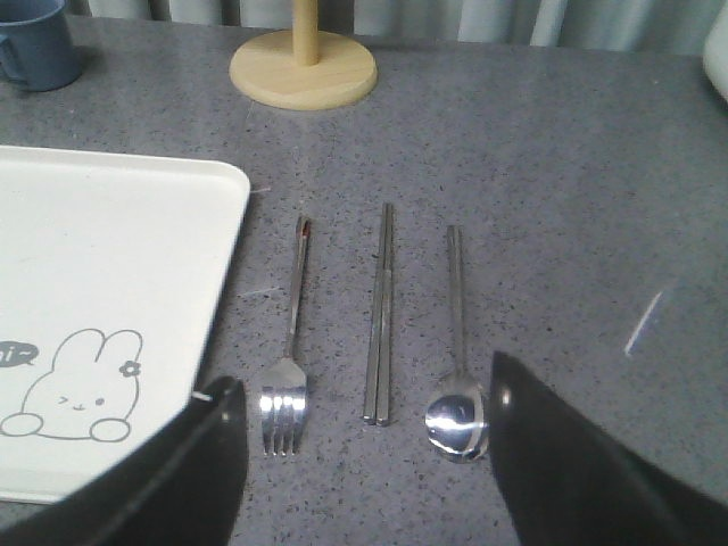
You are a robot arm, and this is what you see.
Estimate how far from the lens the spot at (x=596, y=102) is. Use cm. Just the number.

57

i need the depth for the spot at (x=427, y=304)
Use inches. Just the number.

15

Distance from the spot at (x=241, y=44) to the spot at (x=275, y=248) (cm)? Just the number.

32

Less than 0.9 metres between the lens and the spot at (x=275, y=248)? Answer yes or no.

yes

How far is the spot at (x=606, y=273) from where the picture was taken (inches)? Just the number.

16

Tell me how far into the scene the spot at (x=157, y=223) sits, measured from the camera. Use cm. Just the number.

41

